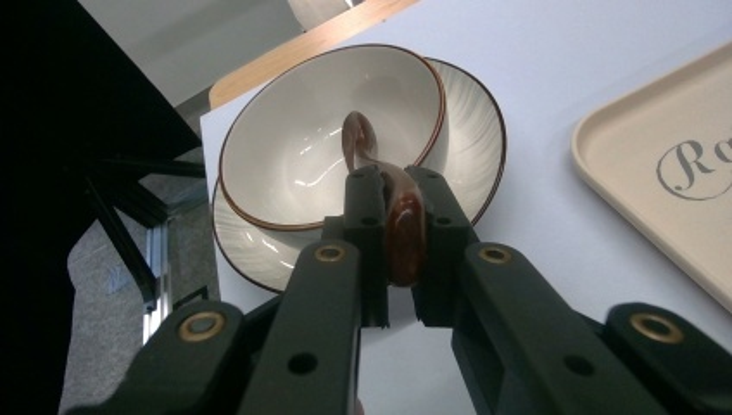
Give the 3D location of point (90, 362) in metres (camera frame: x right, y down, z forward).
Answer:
(-0.781, 0.438, 1.053)

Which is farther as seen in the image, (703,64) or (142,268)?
(142,268)

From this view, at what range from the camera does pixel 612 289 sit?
165 millimetres

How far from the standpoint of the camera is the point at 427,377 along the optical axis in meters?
0.17

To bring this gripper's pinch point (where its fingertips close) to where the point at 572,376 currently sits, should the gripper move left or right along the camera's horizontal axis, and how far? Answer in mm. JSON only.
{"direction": "right", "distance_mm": 23}

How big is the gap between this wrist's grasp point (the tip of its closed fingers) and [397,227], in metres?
0.02

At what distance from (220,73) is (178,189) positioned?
0.58 m

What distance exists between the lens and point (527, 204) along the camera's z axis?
20.1 cm

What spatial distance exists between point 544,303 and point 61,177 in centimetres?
126.2

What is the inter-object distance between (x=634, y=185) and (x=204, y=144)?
316mm

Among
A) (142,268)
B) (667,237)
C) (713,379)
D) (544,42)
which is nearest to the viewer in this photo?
(713,379)

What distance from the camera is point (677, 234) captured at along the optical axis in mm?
167

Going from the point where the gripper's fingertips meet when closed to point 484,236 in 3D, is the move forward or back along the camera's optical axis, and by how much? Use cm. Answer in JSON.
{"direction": "forward", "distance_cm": 9.0}

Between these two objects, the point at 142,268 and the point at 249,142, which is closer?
the point at 249,142

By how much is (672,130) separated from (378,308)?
20.1cm

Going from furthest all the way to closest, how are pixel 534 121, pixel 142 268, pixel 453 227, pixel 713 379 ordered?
1. pixel 142 268
2. pixel 534 121
3. pixel 453 227
4. pixel 713 379

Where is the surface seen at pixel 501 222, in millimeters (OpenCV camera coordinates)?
(72, 8, 199)

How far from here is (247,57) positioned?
1.62m

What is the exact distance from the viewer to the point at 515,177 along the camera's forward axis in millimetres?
213

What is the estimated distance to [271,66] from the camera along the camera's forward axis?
0.41 m

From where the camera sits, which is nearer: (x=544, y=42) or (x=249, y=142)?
(x=249, y=142)

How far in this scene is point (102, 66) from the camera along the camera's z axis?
955mm

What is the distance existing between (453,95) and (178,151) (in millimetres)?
1160

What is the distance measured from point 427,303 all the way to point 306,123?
154 millimetres

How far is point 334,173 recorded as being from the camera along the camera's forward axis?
0.22 meters

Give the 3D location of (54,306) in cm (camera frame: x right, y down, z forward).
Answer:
(-76.3, 24.3, 90.9)

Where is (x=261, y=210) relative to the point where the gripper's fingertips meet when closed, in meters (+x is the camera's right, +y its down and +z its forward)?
(-0.057, 0.006, 0.081)
